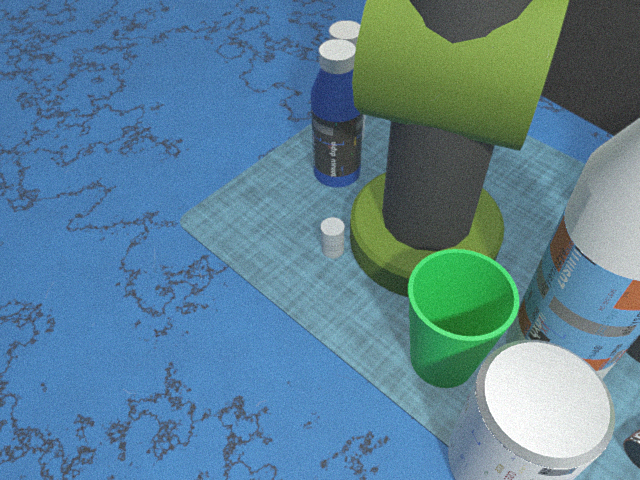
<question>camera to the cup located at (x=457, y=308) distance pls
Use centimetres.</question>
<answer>The estimated depth of the cup located at (x=457, y=308) from the camera is 44 centimeters.</answer>
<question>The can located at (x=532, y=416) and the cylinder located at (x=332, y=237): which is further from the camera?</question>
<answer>Measured from the camera, the farther of the can located at (x=532, y=416) and the cylinder located at (x=332, y=237) is the cylinder.</answer>
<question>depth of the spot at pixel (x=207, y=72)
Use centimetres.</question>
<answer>From where the picture was taken, the spot at pixel (x=207, y=72) is about 69 centimeters away.</answer>
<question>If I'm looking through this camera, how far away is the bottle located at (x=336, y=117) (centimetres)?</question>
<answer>Relative to the camera, the bottle located at (x=336, y=117) sits at a depth of 50 centimeters.</answer>
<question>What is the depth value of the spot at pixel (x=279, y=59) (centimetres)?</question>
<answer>Relative to the camera, the spot at pixel (x=279, y=59) sits at a depth of 71 centimeters.</answer>
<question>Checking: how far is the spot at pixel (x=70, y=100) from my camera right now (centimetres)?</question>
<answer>From where the picture was taken, the spot at pixel (x=70, y=100) is about 67 centimeters away.</answer>
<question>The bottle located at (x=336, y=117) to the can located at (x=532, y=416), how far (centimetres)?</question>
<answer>The direct distance between the bottle located at (x=336, y=117) and the can located at (x=532, y=416) works out to 29 centimeters.</answer>
